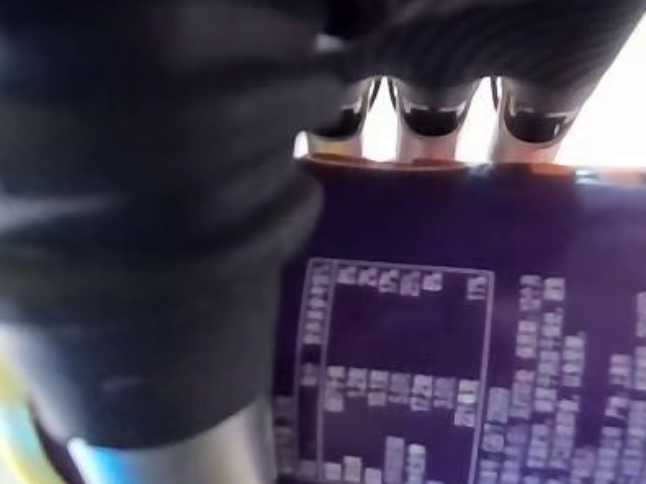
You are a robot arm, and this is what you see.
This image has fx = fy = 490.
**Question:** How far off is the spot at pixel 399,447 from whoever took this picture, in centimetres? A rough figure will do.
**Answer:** About 8 centimetres

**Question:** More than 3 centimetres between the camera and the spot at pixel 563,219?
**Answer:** Yes

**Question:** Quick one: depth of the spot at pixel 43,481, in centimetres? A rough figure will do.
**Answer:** About 8 centimetres

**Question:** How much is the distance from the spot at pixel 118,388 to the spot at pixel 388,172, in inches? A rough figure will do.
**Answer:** About 2 inches

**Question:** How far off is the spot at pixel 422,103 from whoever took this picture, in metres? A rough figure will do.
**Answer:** About 0.10 metres

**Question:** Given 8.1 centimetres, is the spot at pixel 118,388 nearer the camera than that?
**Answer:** Yes

